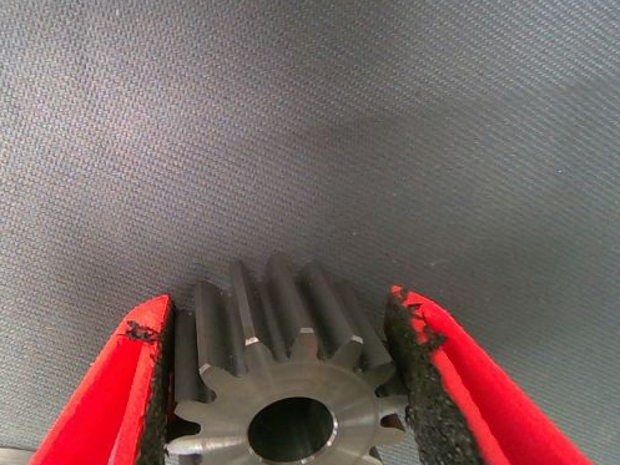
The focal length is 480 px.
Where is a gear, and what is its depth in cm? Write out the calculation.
Location: (286, 369)
Edges: (175, 371), (393, 371)
Size in pixels = 393 - 175 = 218 px
Real size ≈ 3.6 cm
Depth = focal length · real size / size in pixels = 480 · 3.6 / 218 = 7.9 cm
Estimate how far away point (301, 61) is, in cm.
8.4
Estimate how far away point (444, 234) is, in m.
0.099
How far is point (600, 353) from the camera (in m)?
0.115
